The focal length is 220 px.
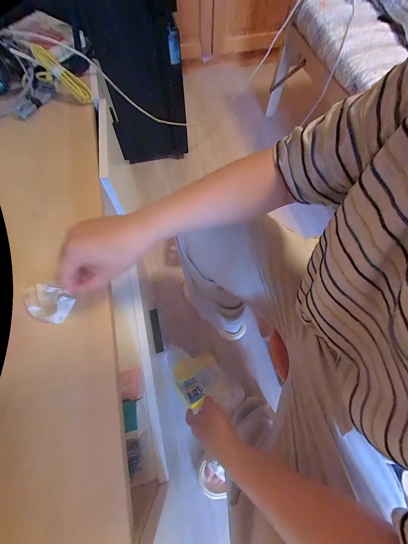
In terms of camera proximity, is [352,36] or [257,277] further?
[352,36]

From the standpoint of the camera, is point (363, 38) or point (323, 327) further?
point (363, 38)

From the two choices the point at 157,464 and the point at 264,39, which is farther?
the point at 264,39

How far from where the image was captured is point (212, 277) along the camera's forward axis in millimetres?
471

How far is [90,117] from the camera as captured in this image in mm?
572

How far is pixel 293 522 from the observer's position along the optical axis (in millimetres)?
248

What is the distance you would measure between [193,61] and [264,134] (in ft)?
1.635

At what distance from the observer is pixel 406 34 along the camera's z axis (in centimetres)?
67.3

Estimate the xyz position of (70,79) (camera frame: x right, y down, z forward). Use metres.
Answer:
(-0.315, -0.454, 0.526)

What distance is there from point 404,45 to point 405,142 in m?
0.874

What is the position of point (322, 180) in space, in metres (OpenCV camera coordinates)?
(0.147, -0.114, 0.277)

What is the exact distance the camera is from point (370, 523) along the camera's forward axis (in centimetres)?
23.0

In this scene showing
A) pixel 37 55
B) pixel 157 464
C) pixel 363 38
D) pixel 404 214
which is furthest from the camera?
pixel 363 38

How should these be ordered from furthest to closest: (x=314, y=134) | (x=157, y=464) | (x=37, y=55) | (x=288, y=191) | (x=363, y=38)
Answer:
1. (x=363, y=38)
2. (x=37, y=55)
3. (x=157, y=464)
4. (x=288, y=191)
5. (x=314, y=134)

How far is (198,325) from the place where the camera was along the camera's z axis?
2.642ft

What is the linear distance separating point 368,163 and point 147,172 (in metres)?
0.990

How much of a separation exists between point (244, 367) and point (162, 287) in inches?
15.19

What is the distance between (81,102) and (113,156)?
366mm

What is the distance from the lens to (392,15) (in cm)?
72.4

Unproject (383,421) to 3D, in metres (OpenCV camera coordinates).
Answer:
(0.200, 0.167, 0.248)

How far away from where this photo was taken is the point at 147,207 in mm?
287

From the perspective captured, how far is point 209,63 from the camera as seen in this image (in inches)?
45.97

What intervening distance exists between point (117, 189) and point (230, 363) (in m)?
0.838
